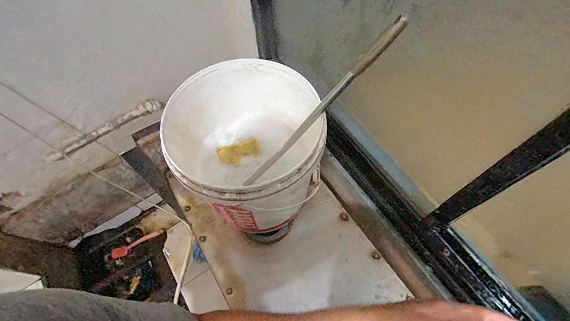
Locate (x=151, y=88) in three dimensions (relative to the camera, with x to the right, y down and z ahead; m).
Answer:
(-0.477, -0.256, 1.027)

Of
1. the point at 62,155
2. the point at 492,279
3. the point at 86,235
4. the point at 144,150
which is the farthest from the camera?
the point at 86,235

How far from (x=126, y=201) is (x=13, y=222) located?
15.20 inches

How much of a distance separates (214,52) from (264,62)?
0.63 meters

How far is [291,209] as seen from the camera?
68.4 centimetres

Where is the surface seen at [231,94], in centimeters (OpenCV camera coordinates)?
(-12.9, -15.9, 69.2)

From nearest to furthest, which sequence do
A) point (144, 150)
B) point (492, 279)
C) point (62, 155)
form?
point (492, 279)
point (62, 155)
point (144, 150)

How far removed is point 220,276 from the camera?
704 millimetres

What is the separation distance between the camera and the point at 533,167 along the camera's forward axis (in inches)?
15.39

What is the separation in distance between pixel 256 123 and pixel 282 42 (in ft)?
0.91

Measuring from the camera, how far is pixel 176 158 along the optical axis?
73.6 cm

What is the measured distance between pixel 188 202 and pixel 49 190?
682 millimetres

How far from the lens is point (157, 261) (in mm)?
1460

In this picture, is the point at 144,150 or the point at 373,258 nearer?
the point at 373,258

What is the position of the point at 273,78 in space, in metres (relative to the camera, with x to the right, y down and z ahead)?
(-0.025, -0.183, 0.642)

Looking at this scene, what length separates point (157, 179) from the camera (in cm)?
132.7

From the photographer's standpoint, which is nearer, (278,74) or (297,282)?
(278,74)

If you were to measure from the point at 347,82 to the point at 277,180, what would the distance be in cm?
20.3

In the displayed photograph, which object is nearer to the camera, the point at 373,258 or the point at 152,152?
the point at 373,258

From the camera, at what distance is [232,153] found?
2.464 ft

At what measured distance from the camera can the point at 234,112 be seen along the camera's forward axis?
73.2 centimetres

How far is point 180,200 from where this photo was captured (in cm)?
78.8

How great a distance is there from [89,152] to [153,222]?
0.58m
